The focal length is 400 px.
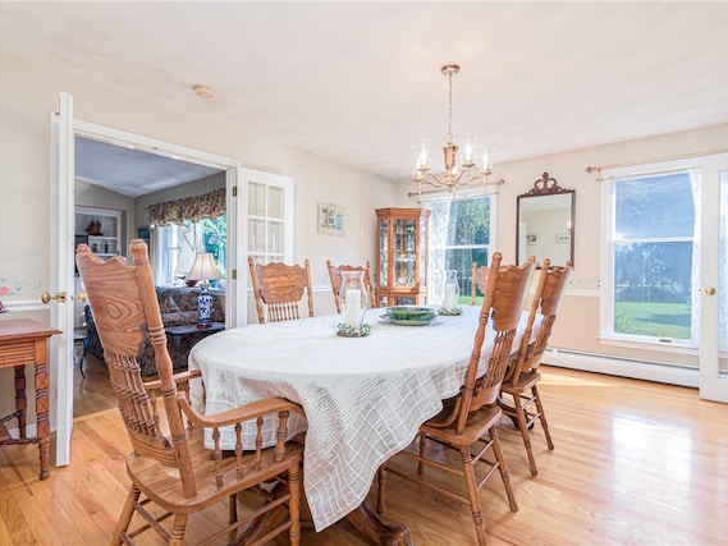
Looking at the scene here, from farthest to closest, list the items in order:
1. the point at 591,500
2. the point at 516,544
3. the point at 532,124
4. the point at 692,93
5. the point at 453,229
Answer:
the point at 453,229 → the point at 532,124 → the point at 692,93 → the point at 591,500 → the point at 516,544

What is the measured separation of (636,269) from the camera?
155 inches

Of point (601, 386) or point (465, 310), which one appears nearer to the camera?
point (465, 310)

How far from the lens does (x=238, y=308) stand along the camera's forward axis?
3535 mm

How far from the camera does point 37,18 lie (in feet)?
6.71

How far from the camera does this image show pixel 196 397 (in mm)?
1529

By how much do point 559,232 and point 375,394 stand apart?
3748mm

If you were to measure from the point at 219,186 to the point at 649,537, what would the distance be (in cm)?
540

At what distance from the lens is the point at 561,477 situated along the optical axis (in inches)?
80.1

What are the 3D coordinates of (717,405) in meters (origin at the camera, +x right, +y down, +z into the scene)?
(2.82, 1.06, 3.11)

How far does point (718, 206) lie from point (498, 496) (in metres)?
3.16

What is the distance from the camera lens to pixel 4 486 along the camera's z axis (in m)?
1.97

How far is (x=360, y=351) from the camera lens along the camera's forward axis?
154 centimetres

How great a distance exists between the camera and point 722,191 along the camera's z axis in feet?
10.8

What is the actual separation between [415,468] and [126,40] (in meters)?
2.86

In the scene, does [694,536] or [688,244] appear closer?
[694,536]

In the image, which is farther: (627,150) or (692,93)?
(627,150)

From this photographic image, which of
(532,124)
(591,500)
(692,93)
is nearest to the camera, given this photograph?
(591,500)

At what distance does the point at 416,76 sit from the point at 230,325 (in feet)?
8.35

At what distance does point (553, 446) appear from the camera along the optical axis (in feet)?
7.77

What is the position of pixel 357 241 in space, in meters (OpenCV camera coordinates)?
(-0.08, -0.41, 5.06)

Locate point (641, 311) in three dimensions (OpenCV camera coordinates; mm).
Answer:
(2787, 384, 3924)

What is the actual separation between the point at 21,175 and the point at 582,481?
3.62 m
